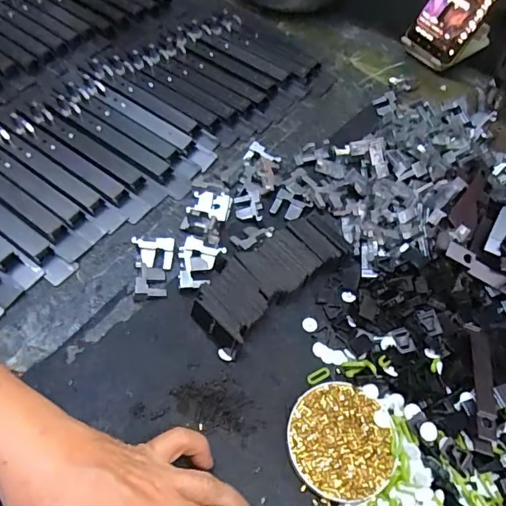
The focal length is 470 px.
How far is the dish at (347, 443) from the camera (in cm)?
32.8
